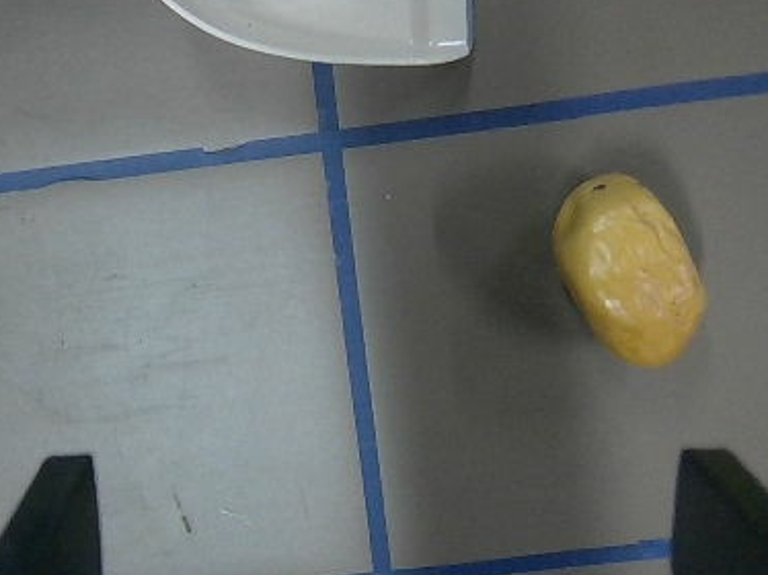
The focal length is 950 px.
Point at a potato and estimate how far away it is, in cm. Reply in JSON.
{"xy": [627, 270], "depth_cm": 43.1}
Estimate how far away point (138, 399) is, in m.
0.491
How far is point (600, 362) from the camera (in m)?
0.483
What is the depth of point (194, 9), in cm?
43.1
